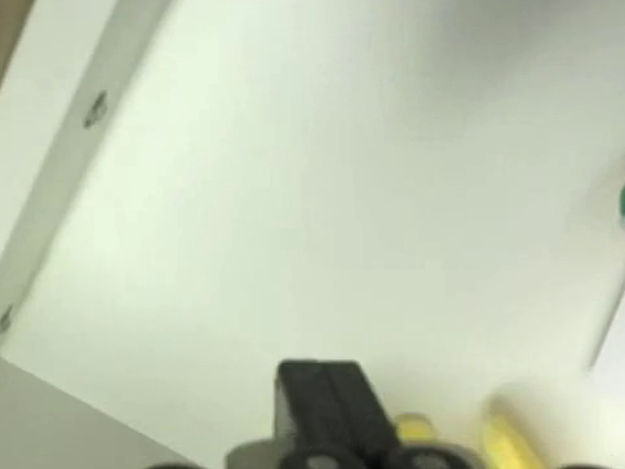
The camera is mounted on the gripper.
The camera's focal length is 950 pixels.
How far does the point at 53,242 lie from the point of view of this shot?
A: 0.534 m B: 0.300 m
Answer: B: 0.300 m
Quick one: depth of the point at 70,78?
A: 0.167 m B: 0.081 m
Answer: A: 0.167 m
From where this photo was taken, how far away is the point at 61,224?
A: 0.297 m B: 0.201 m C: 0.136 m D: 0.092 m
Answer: A: 0.297 m
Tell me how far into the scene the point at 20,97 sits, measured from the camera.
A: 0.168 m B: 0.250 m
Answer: A: 0.168 m
